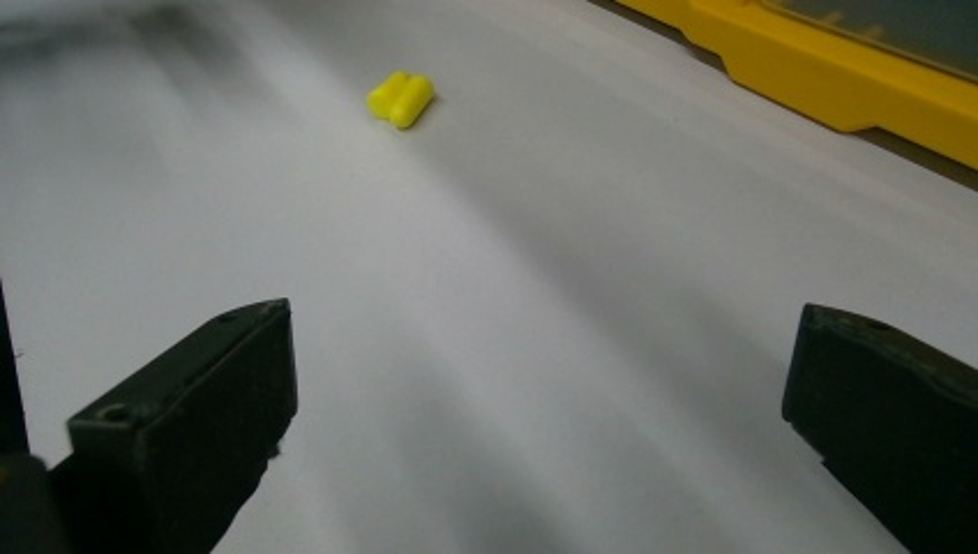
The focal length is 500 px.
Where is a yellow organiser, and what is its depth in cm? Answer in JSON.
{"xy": [847, 63], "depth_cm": 17.0}
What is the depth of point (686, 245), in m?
0.163
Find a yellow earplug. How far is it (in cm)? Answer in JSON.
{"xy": [397, 98], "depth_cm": 21.6}
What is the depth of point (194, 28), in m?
0.305
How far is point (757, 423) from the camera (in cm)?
12.7
